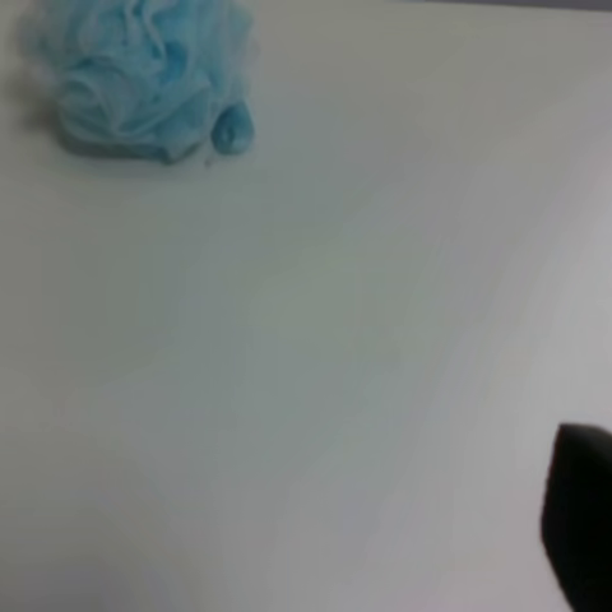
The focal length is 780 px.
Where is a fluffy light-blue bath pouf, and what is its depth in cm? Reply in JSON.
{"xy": [140, 75], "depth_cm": 45.8}
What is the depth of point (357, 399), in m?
0.418
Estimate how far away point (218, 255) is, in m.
0.478
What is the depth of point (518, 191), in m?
0.505
